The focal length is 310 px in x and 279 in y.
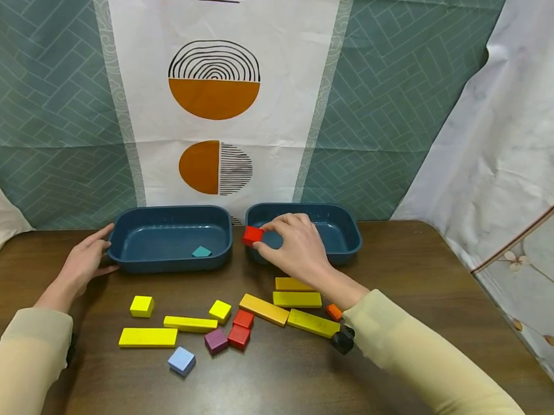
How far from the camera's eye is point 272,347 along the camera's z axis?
20.90 inches

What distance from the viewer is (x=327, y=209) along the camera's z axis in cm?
74.0

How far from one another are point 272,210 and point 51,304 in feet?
1.48

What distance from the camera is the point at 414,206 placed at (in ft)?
2.59

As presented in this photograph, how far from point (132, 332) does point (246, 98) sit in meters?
0.48

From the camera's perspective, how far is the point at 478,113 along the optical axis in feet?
2.13

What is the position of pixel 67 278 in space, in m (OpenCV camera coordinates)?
(-0.334, 0.127, 0.477)

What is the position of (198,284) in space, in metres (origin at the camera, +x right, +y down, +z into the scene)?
(-0.155, 0.169, 0.609)

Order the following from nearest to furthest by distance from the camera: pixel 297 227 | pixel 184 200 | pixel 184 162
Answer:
1. pixel 297 227
2. pixel 184 162
3. pixel 184 200

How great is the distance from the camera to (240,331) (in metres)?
0.52

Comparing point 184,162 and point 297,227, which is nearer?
point 297,227

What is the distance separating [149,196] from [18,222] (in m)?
0.27

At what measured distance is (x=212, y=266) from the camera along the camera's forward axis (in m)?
0.63

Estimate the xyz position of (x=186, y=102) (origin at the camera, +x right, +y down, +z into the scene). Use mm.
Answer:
(-158, -205, 527)

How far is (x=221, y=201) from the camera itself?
2.298 feet

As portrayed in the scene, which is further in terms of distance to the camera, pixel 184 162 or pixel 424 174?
pixel 424 174

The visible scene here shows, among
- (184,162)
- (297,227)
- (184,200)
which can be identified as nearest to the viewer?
(297,227)

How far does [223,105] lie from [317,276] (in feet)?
1.18

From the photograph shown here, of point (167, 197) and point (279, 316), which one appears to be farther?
point (167, 197)

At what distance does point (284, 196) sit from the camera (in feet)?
2.35

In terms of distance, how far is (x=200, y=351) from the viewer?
1.676 feet

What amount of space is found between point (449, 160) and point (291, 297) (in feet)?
1.58

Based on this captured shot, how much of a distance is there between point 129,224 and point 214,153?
0.899ft
